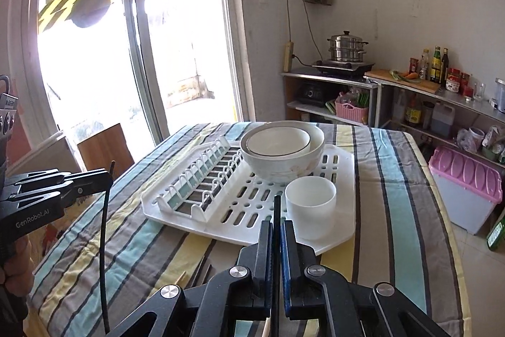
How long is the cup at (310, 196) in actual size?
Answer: roughly 0.090 metres
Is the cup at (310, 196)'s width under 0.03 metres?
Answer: no
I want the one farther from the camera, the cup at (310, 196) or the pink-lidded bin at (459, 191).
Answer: the pink-lidded bin
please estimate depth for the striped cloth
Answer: roughly 0.274 metres
